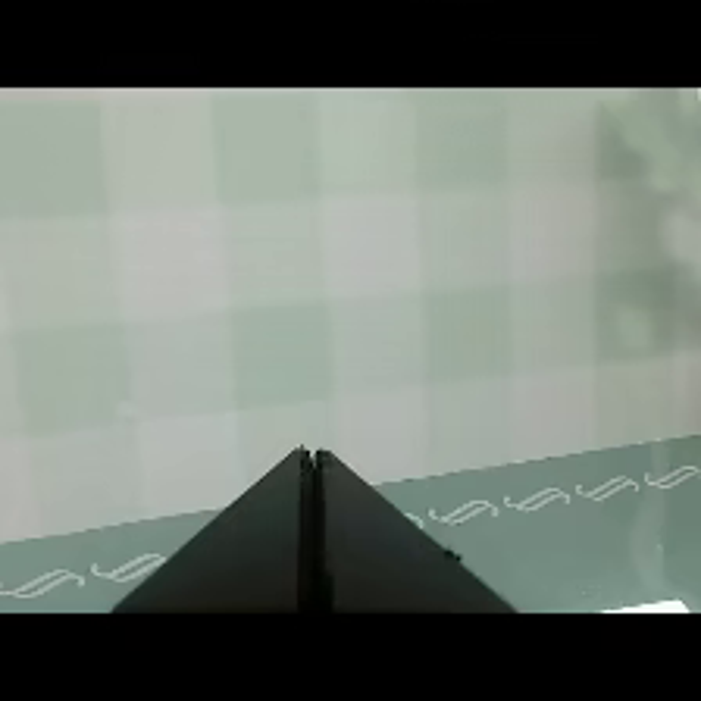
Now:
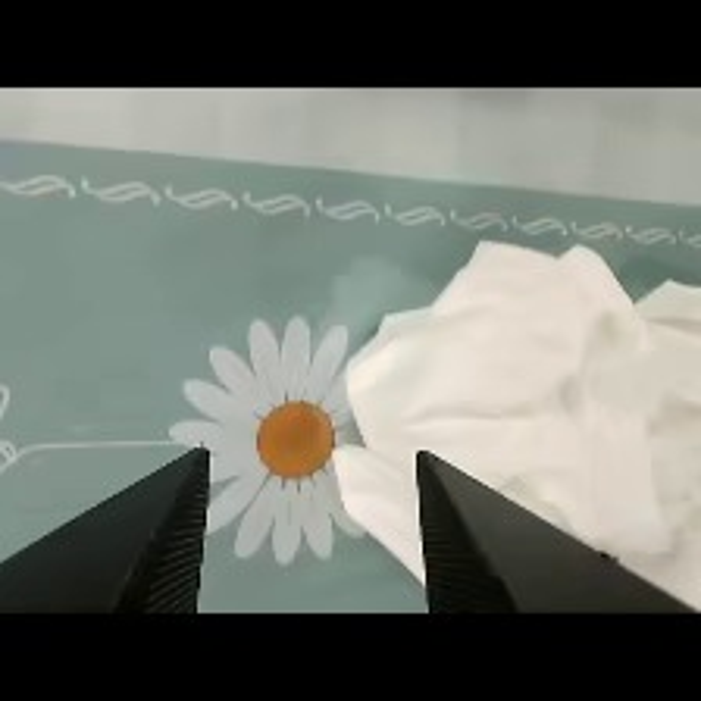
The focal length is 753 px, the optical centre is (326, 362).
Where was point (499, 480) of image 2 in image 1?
out of view
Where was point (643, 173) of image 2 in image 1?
[664, 413]
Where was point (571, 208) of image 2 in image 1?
[578, 473]
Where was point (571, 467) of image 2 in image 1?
out of view
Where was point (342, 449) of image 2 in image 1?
out of view
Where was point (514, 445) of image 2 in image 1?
out of view
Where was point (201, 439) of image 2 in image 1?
out of view
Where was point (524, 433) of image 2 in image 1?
out of view
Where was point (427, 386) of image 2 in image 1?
out of view
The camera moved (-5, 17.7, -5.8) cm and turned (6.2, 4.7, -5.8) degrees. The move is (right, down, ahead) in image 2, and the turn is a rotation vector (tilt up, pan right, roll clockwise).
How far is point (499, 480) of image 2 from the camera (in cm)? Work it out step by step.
Match in image 1: out of view, so can't triangulate
Depth ≈ 38.1 cm
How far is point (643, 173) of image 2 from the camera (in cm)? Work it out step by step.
Match in image 1: (664, 413)
Lens distortion: small
Corrected for the turn = (664, 413) rotated by (-6.2, -4.7, 5.8) degrees = (586, 523)
Parallax in y = 523 - 173 = 350 px
Pixels from centre = 523 - 362 = 161 px
Depth = (focal length * move down - pixels from centre * move ahead) / parallax = (753 * 17.7 - 161 * (-5.8)) / 350 = (13328.1 - (-933.8)) / 350 = 14261.9 / 350 = 40.7 cm
